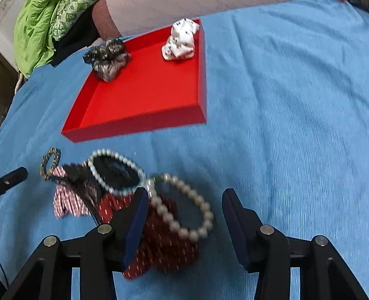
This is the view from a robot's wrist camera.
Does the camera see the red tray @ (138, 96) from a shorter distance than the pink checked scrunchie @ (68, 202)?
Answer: No.
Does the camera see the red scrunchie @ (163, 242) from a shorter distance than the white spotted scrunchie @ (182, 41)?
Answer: Yes.
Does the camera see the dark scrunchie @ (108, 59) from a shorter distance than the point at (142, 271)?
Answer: No.
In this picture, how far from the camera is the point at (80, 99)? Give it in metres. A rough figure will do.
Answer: The point at (80, 99) has a depth from the camera of 0.31 metres.
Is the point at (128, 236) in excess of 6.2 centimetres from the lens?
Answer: Yes.
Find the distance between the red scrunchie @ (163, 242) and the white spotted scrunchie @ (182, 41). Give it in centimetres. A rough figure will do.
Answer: The Euclidean distance from the red scrunchie @ (163, 242) to the white spotted scrunchie @ (182, 41) measures 27 centimetres.
